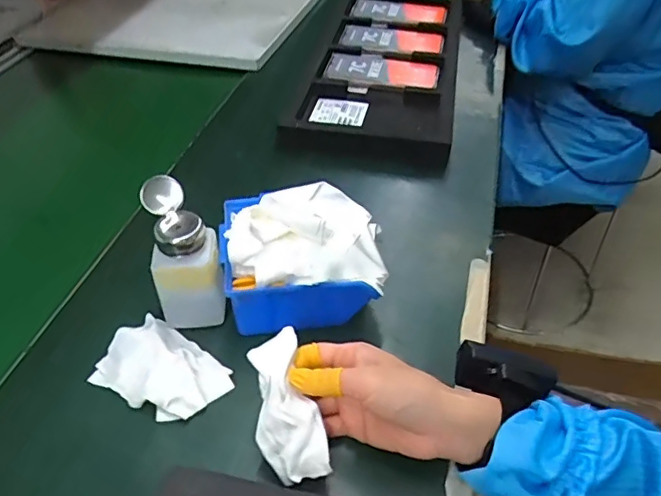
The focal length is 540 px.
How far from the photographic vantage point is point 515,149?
94.2 centimetres

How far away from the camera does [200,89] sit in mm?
855

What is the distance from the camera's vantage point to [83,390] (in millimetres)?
440

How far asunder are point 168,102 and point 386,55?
1.243 ft

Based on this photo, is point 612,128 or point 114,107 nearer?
point 612,128

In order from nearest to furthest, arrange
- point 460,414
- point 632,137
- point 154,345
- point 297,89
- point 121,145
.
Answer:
point 460,414 → point 154,345 → point 297,89 → point 632,137 → point 121,145

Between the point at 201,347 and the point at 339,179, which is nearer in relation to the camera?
the point at 201,347

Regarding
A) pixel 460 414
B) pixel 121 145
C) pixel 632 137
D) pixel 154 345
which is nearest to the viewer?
pixel 460 414

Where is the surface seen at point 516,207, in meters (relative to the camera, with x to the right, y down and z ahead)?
(0.347, -0.077, 1.015)

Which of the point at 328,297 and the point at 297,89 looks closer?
the point at 328,297

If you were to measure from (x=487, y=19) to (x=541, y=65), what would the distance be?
0.114 meters

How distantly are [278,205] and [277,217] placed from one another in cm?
4.0

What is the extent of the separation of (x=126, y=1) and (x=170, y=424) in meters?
0.974

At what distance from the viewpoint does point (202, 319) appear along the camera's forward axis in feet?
1.597

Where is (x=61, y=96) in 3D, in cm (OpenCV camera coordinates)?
(-53.6, -30.2, 108.3)

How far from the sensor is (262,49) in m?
0.827

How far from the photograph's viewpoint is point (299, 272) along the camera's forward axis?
436 millimetres

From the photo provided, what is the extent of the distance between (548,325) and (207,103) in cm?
97.0

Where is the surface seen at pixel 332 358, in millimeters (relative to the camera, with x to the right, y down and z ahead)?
(2, 81, 399)

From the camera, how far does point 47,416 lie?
0.423m

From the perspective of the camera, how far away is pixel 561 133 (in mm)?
918

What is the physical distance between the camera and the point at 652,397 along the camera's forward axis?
0.727 meters

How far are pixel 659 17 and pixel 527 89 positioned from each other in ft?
0.635
